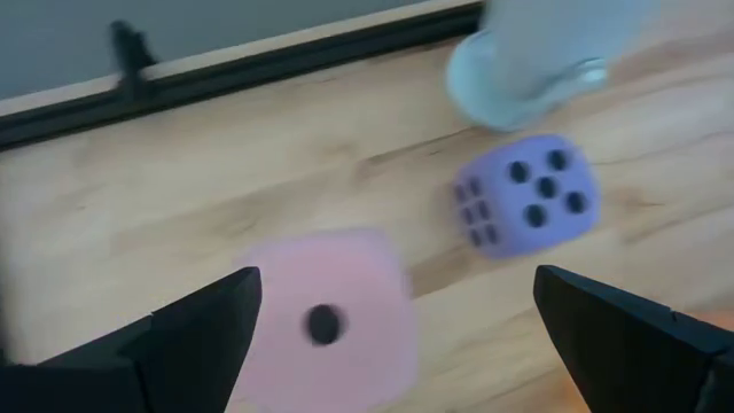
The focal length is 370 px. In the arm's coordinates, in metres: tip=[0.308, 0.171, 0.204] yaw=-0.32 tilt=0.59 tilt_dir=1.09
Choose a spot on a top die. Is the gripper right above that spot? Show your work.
Top die: at (327, 327)
Spot straight below the gripper: (380, 282)
Offset right in the picture ≈ -0.022 m
Offset up in the picture ≈ -0.019 m
Picture right, in the arm's axes = (cos(yaw), sin(yaw)) = (cos(-0.32), sin(-0.32)) = (0.949, -0.315)
Picture up, in the arm's axes = (-sin(yaw), cos(yaw)) = (0.315, 0.949)
Move = offset right × picture right + offset up × picture up = -0.022 × (0.949, -0.315) + (-0.019) × (0.315, 0.949) = (-0.027, -0.011) m
Target = tip + move = (0.308, 0.171) + (-0.027, -0.011) = (0.281, 0.160) m
Distance to move = √((-0.027)² + (-0.011)²) = 0.029 m
Lined up (within 0.02 m)? 0.029 ≥ 0.02, so no
